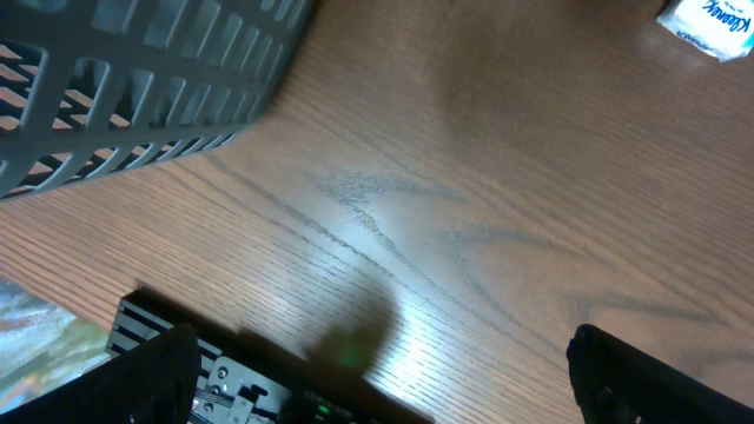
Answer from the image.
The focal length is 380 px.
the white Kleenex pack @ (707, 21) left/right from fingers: 7.9 in right
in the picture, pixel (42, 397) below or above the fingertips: below
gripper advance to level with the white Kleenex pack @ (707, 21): 7.5 in
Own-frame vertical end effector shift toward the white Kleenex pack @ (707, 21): up
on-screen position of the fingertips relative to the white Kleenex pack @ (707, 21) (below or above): below
